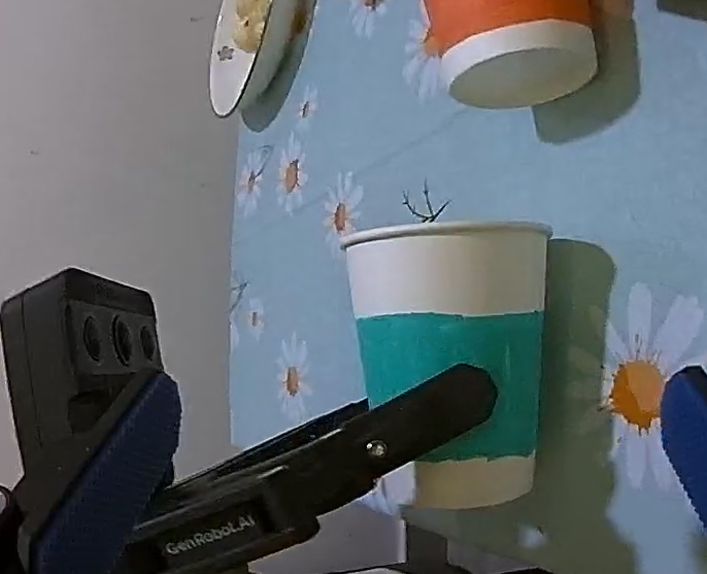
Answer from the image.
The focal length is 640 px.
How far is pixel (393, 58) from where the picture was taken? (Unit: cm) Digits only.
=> 34.9
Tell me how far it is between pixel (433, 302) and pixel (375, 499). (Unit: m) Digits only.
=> 0.188
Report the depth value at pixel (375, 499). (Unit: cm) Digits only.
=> 33.8
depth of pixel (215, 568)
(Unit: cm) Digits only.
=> 15.3
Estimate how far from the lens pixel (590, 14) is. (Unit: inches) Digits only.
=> 8.3
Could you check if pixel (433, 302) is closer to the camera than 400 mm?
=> yep
